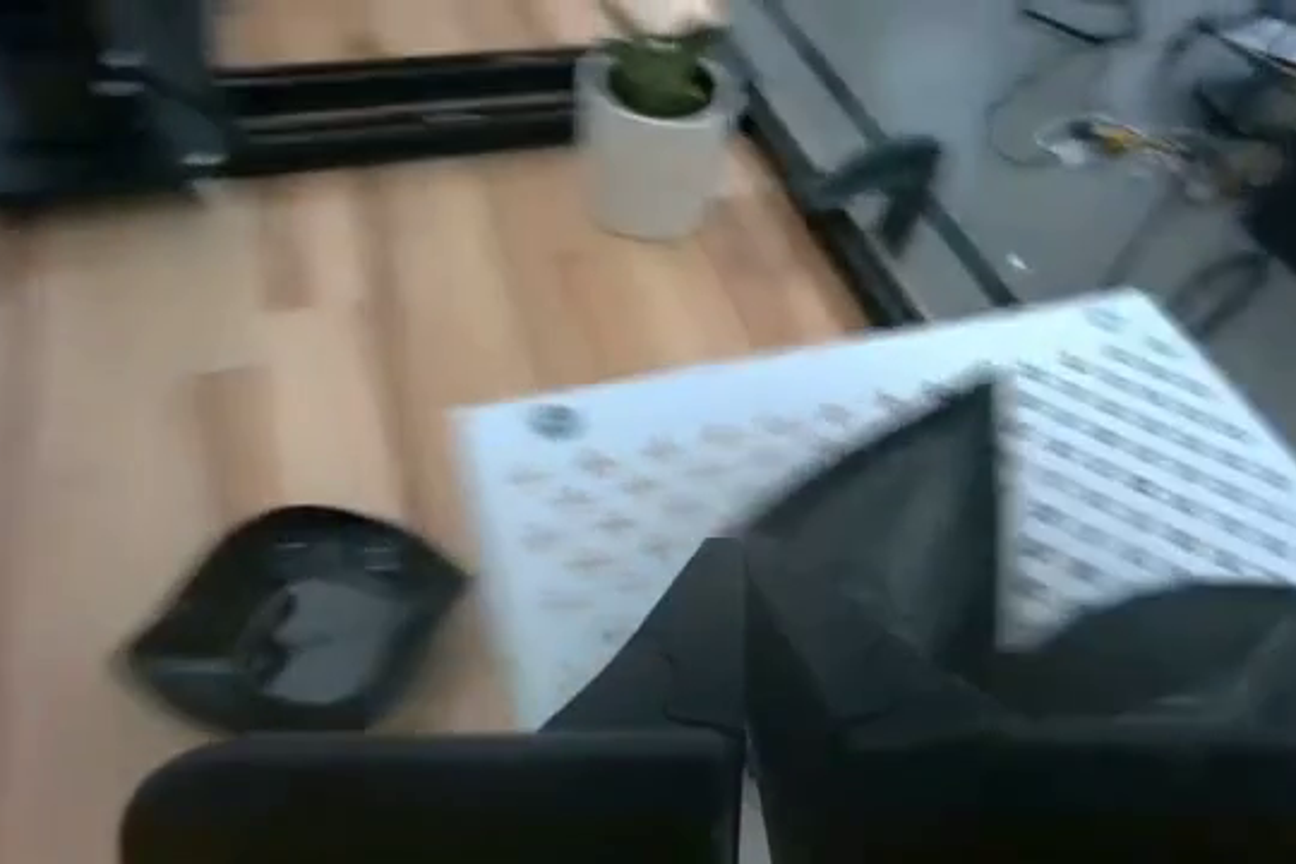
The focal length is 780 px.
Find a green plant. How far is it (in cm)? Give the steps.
Pixel: (658, 80)
Edge pixels: (610, 55), (705, 69)
Apparent size = sqrt((705 - 610)^2 + (69 - 55)^2) = 96 px
True size: about 4.7 cm
Depth = focal length * true size / apparent size = 780 * 4.7 / 96 = 38.2 cm
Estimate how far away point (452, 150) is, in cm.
43.0
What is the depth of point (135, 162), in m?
0.37
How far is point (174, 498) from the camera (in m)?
0.30
